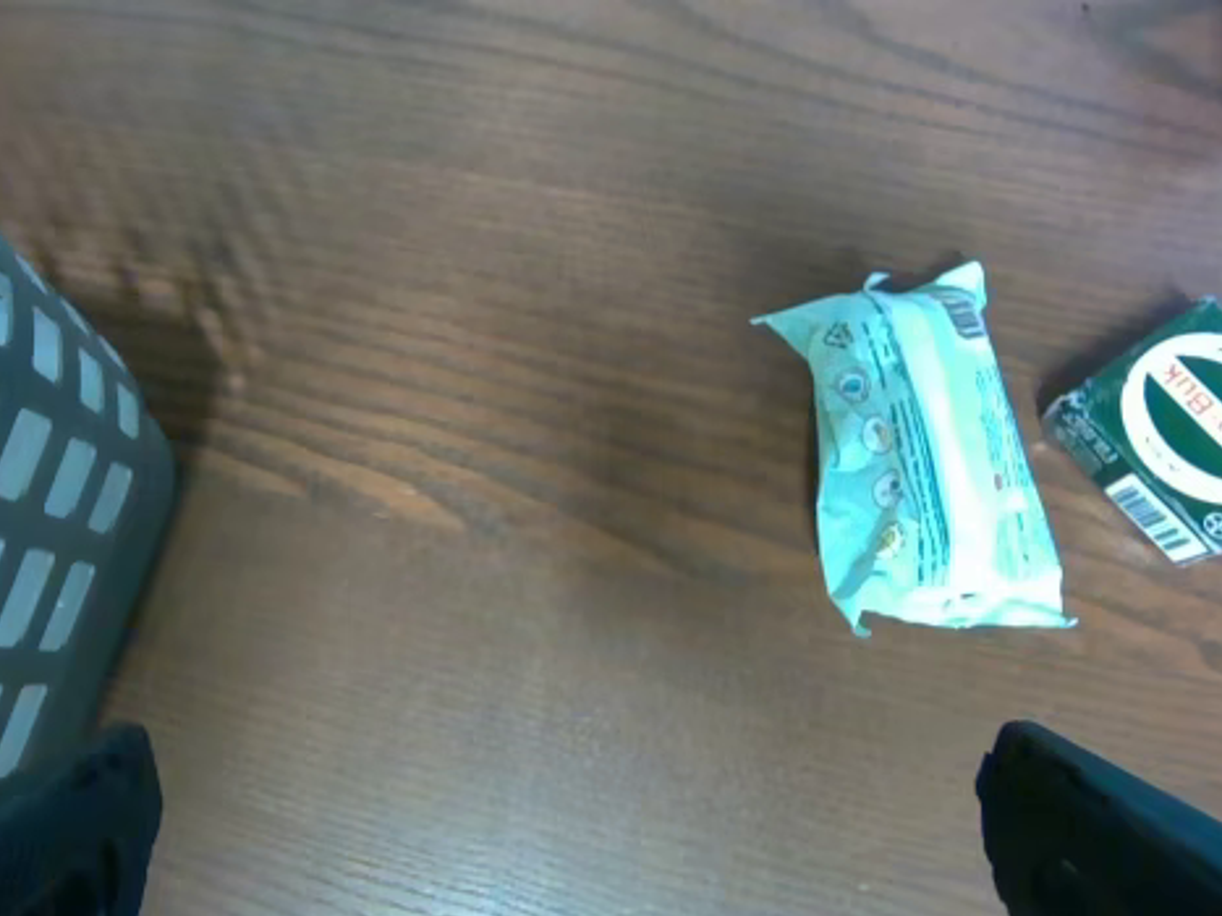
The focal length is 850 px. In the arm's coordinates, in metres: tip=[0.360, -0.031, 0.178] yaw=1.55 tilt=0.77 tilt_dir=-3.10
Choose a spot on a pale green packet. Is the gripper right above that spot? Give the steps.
Pale green packet: pixel (938, 553)
Going straight down, the gripper lands at: (595, 757)
Offset right in the picture ≈ 0.101 m
Offset up in the picture ≈ 0.057 m
Picture right, in the arm's axes = (cos(yaw), sin(yaw)) = (cos(1.55), sin(1.55)) = (0.021, 1.000)
Picture up, in the arm's axes = (-sin(yaw), cos(yaw)) = (-1.000, 0.021)
Move = offset right × picture right + offset up × picture up = 0.101 × (0.021, 1.000) + 0.057 × (-1.000, 0.021) = (-0.055, 0.102) m
Target = tip + move = (0.360, -0.031) + (-0.055, 0.102) = (0.305, 0.071) m
Length of the move = √((-0.055)² + 0.102²) = 0.116 m
Lined up (within 0.02 m)? 0.116 ≥ 0.02, so no
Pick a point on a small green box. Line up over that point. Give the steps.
Small green box: pixel (1199, 430)
Going straight down, the gripper lands at: (595, 757)
Offset right in the picture ≈ 0.188 m
Offset up in the picture ≈ 0.096 m
Picture right, in the arm's axes = (cos(yaw), sin(yaw)) = (cos(1.55), sin(1.55)) = (0.021, 1.000)
Picture up, in the arm's axes = (-sin(yaw), cos(yaw)) = (-1.000, 0.021)
Move = offset right × picture right + offset up × picture up = 0.188 × (0.021, 1.000) + 0.096 × (-1.000, 0.021) = (-0.092, 0.190) m
Target = tip + move = (0.360, -0.031) + (-0.092, 0.190) = (0.268, 0.159) m
Length of the move = √((-0.092)² + 0.190²) = 0.211 m
Lined up already (within 0.02 m)? 0.211 ≥ 0.02, so no
